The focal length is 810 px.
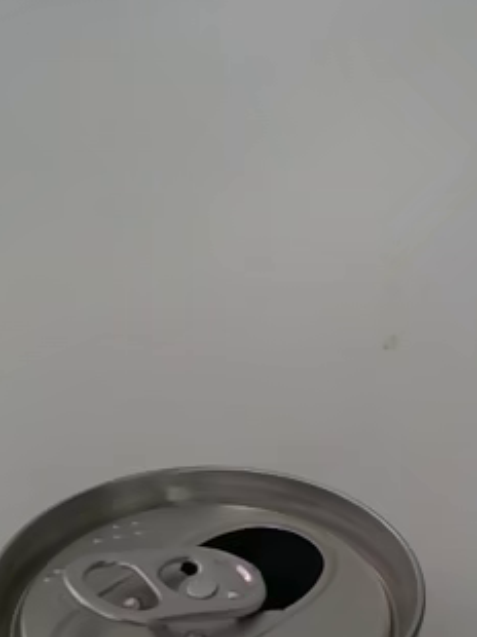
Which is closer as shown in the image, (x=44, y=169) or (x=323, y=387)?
(x=323, y=387)

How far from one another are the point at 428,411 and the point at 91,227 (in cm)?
15.1

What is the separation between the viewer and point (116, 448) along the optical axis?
24.0cm

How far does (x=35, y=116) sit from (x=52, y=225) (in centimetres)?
8.3

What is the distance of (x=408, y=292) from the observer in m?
0.280

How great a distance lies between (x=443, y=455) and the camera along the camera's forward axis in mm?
230

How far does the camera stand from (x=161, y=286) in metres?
0.291

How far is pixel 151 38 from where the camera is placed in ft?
1.400

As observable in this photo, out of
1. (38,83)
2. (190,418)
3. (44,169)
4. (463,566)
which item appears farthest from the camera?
(38,83)

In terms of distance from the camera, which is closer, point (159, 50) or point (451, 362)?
point (451, 362)

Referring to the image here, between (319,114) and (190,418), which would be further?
(319,114)

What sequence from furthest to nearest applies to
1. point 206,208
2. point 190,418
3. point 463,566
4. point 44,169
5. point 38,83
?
point 38,83 → point 44,169 → point 206,208 → point 190,418 → point 463,566

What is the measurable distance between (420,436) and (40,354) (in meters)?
0.128

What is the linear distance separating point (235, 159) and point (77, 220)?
0.071 meters

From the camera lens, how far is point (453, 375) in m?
0.252

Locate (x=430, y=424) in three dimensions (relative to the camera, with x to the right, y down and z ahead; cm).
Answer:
(5.7, 3.2, 23.8)

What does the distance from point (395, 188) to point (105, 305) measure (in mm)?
121

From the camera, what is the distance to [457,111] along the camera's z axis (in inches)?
13.99

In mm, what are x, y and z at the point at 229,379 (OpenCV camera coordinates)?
(-3, 20, 257)

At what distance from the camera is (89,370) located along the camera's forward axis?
0.868ft

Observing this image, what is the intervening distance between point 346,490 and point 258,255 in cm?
10.6

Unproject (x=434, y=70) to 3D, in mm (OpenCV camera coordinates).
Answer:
(87, -109, 381)

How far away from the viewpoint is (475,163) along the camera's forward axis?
1.081 feet
